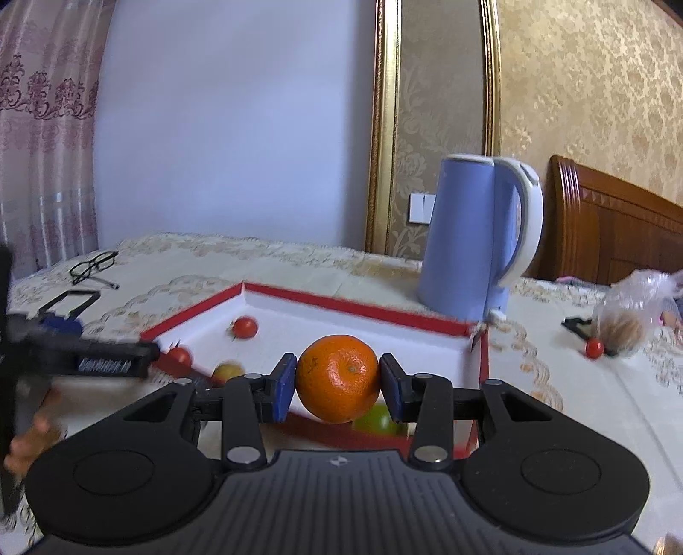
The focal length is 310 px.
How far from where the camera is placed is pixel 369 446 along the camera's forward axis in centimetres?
18.7

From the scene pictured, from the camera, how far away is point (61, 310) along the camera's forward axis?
362 millimetres

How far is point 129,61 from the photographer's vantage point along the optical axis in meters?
0.902

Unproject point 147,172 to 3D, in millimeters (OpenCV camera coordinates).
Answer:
(-756, -448, 1059)

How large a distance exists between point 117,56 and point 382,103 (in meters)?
1.224

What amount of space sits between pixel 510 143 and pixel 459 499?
3.667ft

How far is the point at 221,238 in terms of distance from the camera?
0.821 metres

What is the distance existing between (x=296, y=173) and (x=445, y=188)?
0.710m

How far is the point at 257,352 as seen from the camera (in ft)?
1.061

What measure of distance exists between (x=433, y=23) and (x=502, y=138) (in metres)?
0.451

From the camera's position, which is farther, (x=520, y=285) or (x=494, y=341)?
(x=520, y=285)

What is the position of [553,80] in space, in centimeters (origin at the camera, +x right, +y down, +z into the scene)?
(77.6, -73.3, 76.9)

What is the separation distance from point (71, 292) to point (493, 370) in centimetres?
65.7

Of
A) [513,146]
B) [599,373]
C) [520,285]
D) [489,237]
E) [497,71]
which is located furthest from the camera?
[513,146]

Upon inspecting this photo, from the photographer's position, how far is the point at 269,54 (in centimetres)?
89.1

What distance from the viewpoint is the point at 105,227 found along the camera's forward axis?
115.0 cm

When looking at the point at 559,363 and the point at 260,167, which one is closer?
the point at 559,363

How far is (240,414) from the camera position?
0.072 meters

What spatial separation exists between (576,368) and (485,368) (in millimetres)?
162

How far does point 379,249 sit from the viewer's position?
3.175 ft

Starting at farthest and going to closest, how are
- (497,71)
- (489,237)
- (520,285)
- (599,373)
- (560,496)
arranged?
(497,71) → (520,285) → (489,237) → (599,373) → (560,496)

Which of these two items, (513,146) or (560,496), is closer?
(560,496)

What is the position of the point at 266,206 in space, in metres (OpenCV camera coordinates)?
(-0.243, -0.271, 1.064)
